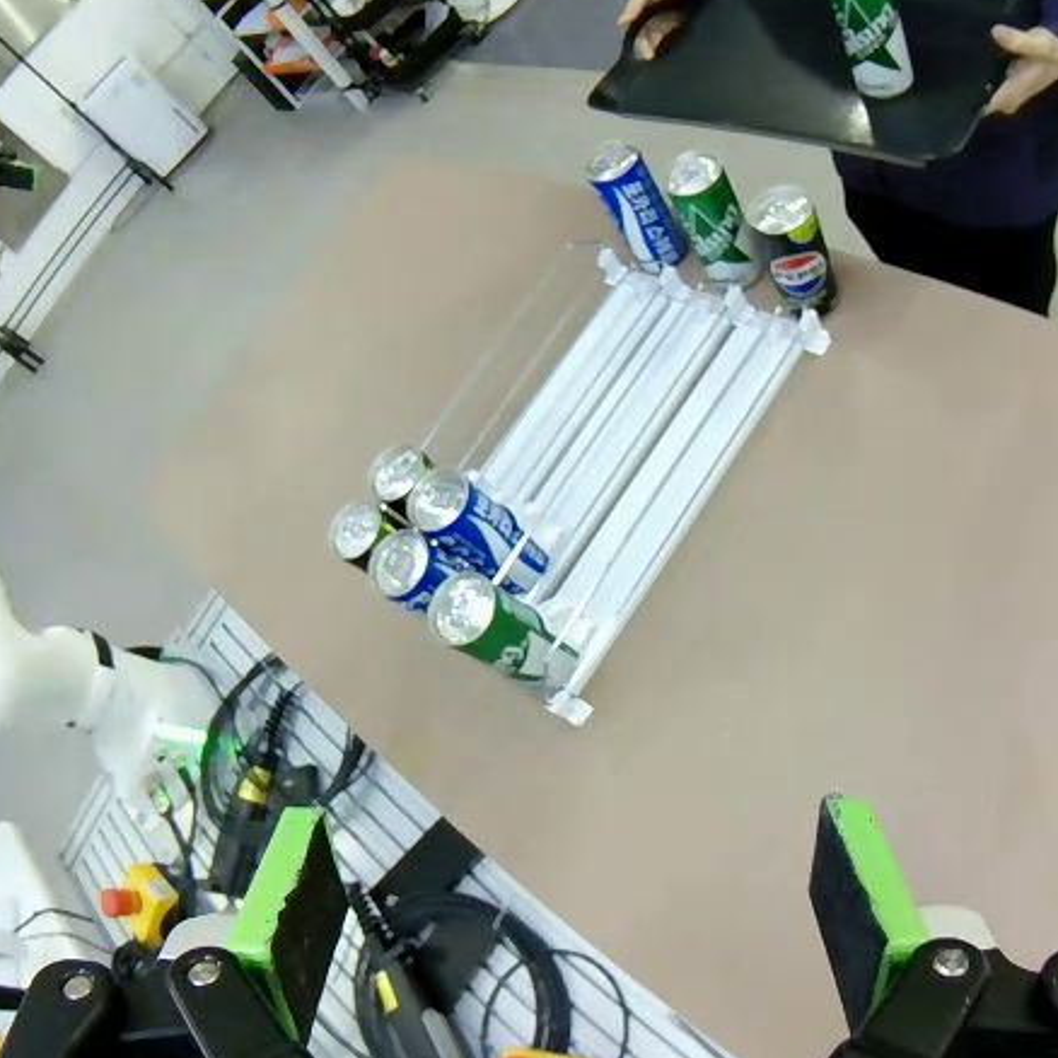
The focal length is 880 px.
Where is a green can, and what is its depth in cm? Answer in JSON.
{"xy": [474, 614], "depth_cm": 57.2}
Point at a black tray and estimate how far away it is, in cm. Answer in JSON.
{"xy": [757, 64], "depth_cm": 68.3}
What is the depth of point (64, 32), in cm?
306.5
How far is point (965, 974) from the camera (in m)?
0.091
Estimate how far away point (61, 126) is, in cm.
331.5
